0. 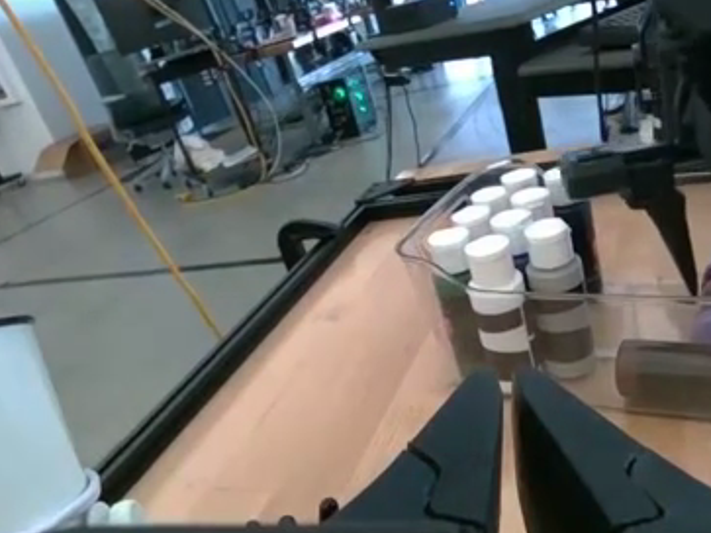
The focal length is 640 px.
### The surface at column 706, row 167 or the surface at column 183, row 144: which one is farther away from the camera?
the surface at column 183, row 144

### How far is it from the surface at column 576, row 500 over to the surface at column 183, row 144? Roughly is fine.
about 5.1 m

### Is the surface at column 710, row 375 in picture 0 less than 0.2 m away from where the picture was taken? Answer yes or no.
no

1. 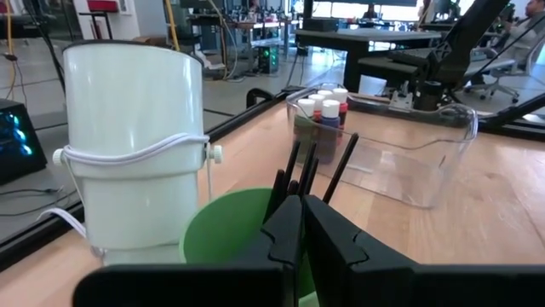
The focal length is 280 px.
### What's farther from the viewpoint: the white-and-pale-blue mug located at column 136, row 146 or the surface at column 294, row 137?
the surface at column 294, row 137

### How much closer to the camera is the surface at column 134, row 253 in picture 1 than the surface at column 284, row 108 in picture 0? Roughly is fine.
4.8 m

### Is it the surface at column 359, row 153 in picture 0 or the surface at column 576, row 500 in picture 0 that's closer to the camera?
the surface at column 576, row 500 in picture 0

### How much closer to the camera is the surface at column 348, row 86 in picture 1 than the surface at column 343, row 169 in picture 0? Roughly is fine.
3.1 m

